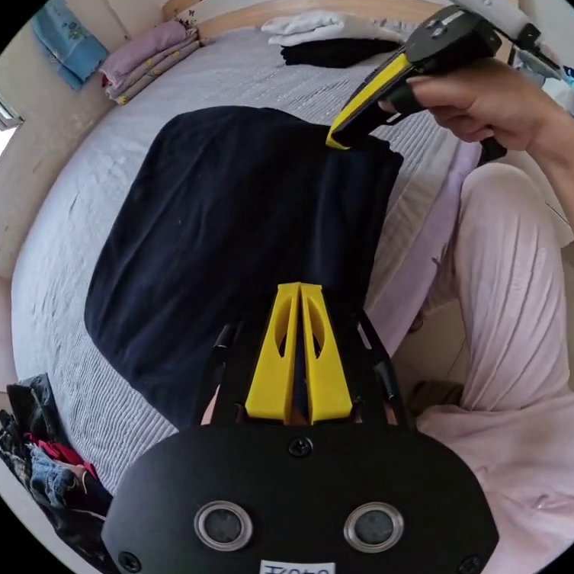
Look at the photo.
Between the surface at (396, 266) and the surface at (359, 374), the one that comes first in depth is the surface at (359, 374).
The surface at (149, 426) sits 27.6 cm from the camera.
The z-distance from the camera to the surface at (145, 438) is 27.2 cm.
